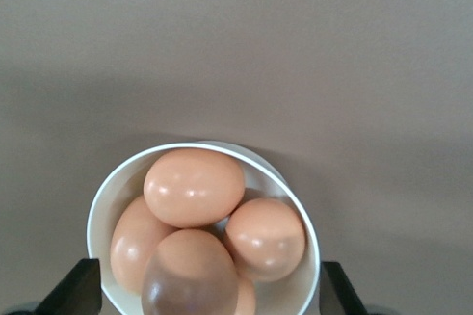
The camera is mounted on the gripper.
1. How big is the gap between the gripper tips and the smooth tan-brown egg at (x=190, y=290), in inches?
0.5 inches
